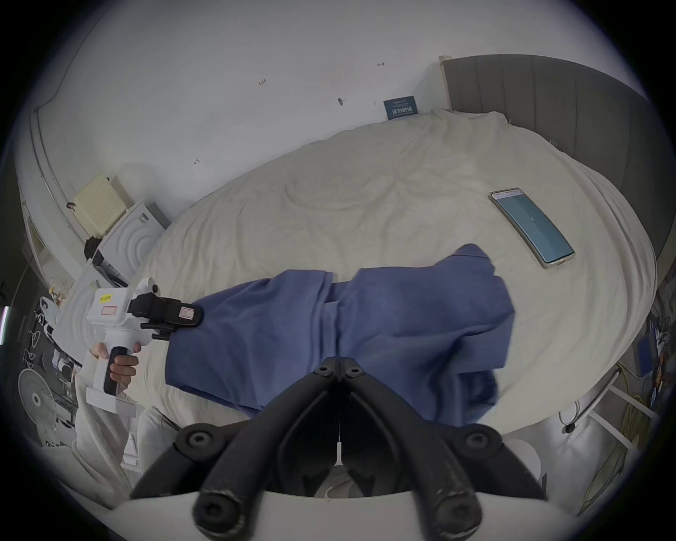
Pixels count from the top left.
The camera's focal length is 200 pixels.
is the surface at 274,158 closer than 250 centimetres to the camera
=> Yes
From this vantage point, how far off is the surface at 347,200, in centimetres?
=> 37.9 centimetres
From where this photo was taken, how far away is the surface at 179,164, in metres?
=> 0.973 metres
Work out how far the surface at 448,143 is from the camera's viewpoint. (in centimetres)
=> 40.7 centimetres
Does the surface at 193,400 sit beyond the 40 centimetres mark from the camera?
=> No
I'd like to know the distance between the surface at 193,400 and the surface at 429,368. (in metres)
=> 0.332 metres
